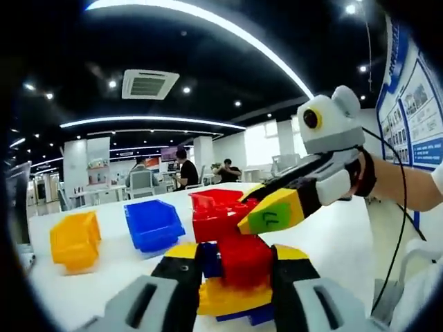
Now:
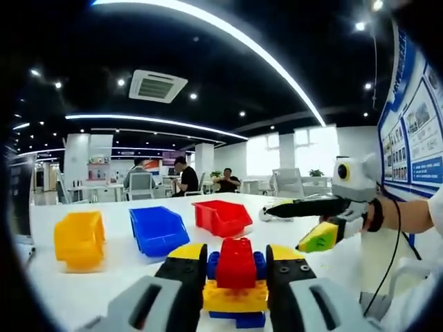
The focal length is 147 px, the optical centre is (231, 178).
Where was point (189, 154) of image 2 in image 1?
[188, 149]
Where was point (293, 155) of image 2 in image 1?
[292, 141]
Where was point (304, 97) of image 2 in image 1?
[299, 83]
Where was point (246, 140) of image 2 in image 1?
[244, 130]
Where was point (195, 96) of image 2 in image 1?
[188, 90]
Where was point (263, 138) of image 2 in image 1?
[261, 127]
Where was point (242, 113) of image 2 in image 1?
[237, 103]
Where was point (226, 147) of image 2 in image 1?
[224, 139]
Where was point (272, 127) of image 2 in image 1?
[269, 115]
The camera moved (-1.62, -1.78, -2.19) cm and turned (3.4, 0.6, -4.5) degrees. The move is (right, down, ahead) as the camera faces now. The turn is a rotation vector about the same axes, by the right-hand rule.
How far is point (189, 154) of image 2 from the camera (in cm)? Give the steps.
Same point in image 1: (188, 149)
Lens distortion: small
Corrected for the turn = (188, 149) rotated by (-3.4, -0.6, 4.5) degrees = (189, 155)
Disparity in y = 155 - 154 = 1 px, too small to triangulate
Depth ~ 619.2 cm
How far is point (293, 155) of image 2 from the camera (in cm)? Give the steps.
Same point in image 1: (292, 141)
Lens distortion: too large to triangulate
Depth ~ 477.2 cm
